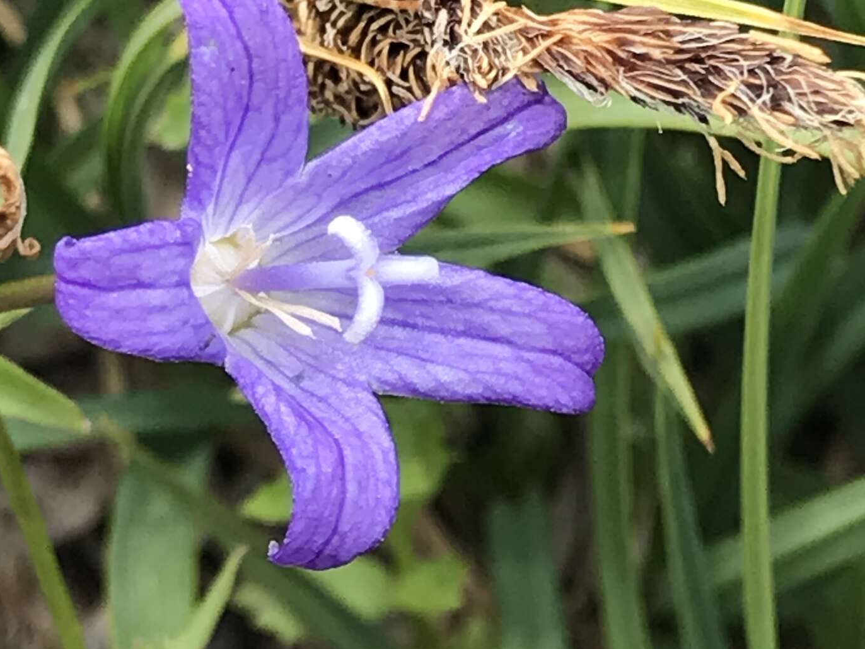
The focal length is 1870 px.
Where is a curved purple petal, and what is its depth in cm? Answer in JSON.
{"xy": [469, 344], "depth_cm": 8.9}
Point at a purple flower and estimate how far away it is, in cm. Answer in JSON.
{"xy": [323, 266], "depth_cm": 8.9}
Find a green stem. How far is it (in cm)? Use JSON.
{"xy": [53, 597], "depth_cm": 9.2}
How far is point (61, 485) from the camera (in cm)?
13.2
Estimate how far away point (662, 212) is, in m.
0.122
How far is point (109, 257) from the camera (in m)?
0.078
